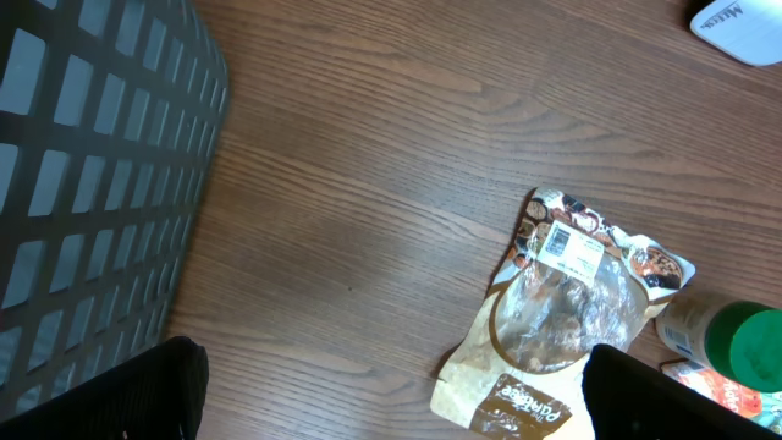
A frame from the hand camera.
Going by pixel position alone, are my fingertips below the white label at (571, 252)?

yes

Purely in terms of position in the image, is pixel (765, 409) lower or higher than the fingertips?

lower

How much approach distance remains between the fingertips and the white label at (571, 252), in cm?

22.9cm

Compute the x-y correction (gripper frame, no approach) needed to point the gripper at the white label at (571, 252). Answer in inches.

right 6.2in; down 4.1in

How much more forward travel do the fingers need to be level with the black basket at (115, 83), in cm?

11.7cm

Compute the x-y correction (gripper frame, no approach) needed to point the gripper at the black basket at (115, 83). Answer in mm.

left 126mm; up 50mm

